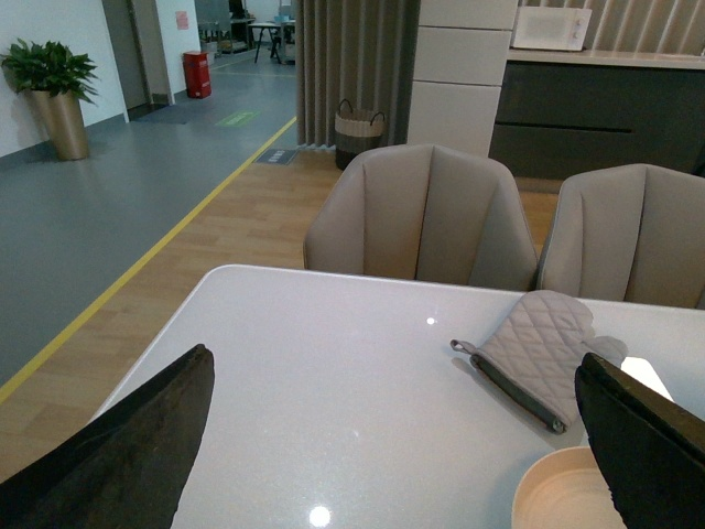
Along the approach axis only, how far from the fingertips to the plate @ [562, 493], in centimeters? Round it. 18 cm or so.
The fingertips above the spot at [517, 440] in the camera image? Yes.
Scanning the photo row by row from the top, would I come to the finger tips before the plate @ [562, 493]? Yes.
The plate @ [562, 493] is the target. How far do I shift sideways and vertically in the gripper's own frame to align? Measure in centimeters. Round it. The in-plane displacement from the gripper axis to the plate @ [562, 493] amounts to 20 cm right and 33 cm down.
